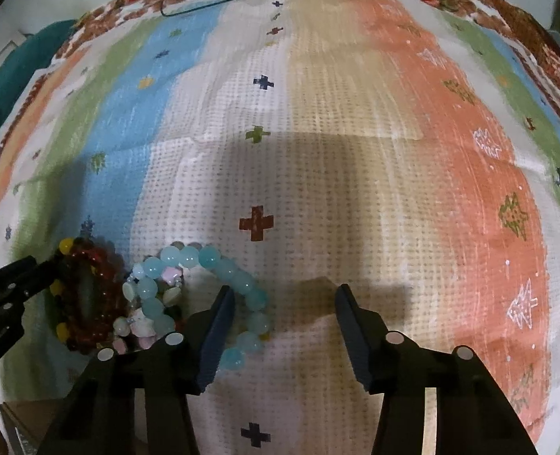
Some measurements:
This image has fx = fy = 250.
Question: The striped cloth seen at (330, 164) — depth (cm)? Round it. Format: JSON
Answer: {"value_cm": 14}

Question: Kindly provide the distance between the striped cloth seen at (330, 164) and the point at (373, 138). Give it in cm. Round it. Format: JSON
Answer: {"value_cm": 4}

Question: whether the point at (395, 219) is farther from the viewer than the point at (365, 124)
Format: JSON
Answer: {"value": false}

Question: What's the distance to the point at (164, 215) from the camera position (cm)? Round it. Format: JSON
Answer: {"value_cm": 14}

Question: Which lies at a shorter distance from the camera: the point at (481, 317) or the point at (389, 102)? Format: JSON
Answer: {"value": "point at (481, 317)"}

Question: Estimate the camera's range to the point at (154, 200). Give it in cm. Round it. Format: JSON
Answer: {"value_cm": 14}

